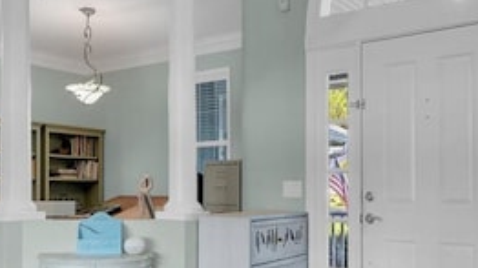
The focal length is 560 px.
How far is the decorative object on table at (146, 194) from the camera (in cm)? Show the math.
Opposite edges: (144, 176), (149, 218)
Real size ≈ 28.5 cm
Size in the image = √((149 - 144)² + (218 - 176)²) = 42 px
Depth = focal length · real size / size in the image = 560 · 28.5 / 42 = 380.0 cm
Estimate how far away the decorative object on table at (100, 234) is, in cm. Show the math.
Opposite edges: (76, 234), (124, 234)
Real size ≈ 28.2 cm
Size in the image = 124 - 76 = 48 px
Depth = focal length · real size / size in the image = 560 · 28.2 / 48 = 329.0 cm
